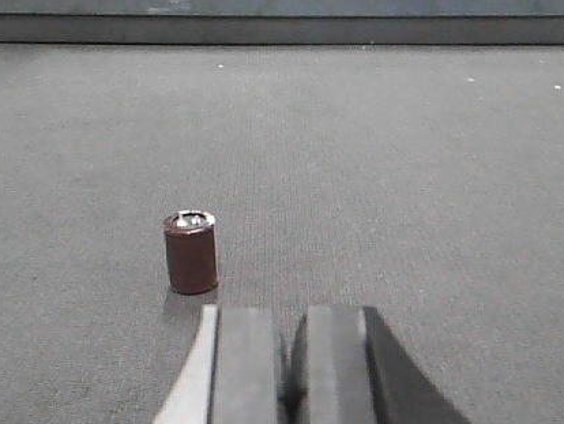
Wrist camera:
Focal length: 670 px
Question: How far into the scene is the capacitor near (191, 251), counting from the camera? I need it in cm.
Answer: 38.8cm

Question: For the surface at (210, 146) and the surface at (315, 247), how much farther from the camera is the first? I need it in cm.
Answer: 15.8cm

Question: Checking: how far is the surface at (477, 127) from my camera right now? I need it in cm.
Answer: 64.0cm

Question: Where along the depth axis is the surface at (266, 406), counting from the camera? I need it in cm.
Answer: 9.2cm

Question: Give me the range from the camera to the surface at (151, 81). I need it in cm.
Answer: 78.1cm

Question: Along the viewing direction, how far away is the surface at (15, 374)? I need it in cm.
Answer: 34.2cm

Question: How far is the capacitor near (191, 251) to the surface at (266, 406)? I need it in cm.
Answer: 30.1cm

